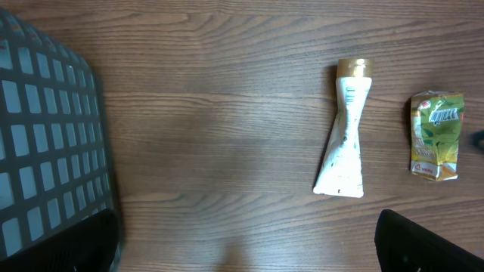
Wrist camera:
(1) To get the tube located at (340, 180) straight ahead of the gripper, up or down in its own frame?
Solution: down
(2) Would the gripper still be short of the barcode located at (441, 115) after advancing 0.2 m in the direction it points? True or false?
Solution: true
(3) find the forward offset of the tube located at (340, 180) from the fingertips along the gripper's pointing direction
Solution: approximately 0.238 m
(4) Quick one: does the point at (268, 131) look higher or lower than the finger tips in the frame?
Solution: higher
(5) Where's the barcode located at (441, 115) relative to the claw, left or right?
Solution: right
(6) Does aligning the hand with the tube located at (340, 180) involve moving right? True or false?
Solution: true
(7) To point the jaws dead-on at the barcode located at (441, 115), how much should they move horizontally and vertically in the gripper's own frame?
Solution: right by 0.285 m / down by 0.054 m
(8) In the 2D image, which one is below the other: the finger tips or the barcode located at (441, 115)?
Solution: the finger tips
